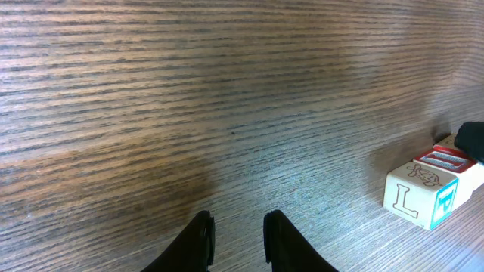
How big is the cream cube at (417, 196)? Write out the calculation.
True size ≈ 4.0 cm
Edge pixels: (410, 221), (427, 166)
Apparent size = √((427 - 410)² + (221 - 166)²) = 58 px
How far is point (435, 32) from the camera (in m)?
0.157
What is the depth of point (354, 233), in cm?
17.0
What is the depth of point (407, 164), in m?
0.179
